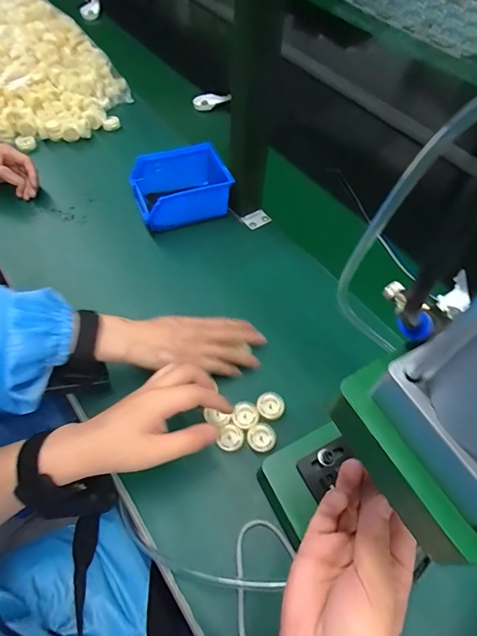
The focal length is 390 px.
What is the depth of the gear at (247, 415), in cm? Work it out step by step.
Endpoints: (245, 401), (245, 430)
Physical size ~ 3.4 cm
Apparent size = 430 - 401 = 29 px
Distance = focal length * physical size / apparent size = 390 * 3.4 / 29 = 45.7 cm
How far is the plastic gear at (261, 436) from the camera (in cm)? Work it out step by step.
Endpoints: (246, 438), (276, 438)
Physical size ~ 3.4 cm
Apparent size = 276 - 246 = 30 px
Distance = focal length * physical size / apparent size = 390 * 3.4 / 30 = 44.2 cm
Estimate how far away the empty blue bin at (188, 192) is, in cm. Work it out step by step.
Endpoints: (134, 198), (231, 174)
Physical size ~ 15.7 cm
Apparent size = sqrt((231 - 134)**2 + (198 - 174)**2) = 100 px
Distance = focal length * physical size / apparent size = 390 * 15.7 / 100 = 61.2 cm
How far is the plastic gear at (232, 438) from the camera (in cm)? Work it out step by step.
Endpoints: (230, 423), (230, 452)
Physical size ~ 3.2 cm
Apparent size = 452 - 423 = 29 px
Distance = focal length * physical size / apparent size = 390 * 3.2 / 29 = 43.0 cm
